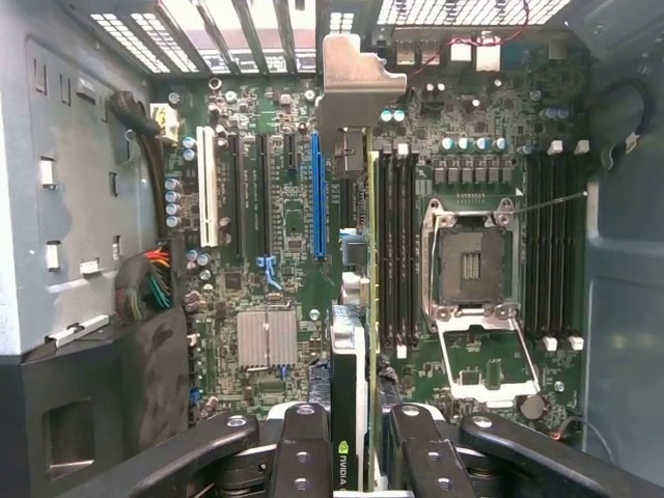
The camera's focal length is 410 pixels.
Ranking the spot at pixel (312, 442) and the motherboard at (280, 259) by depth, the farther comes out as the motherboard at (280, 259).
Measured from the camera, the empty processor socket at (471, 266) is thirty-one centimetres away.
The distance from the camera to the gpu at (353, 384) is twelve centimetres.
Looking through the camera, the spot at pixel (279, 59) is about twenty-seven centimetres away.
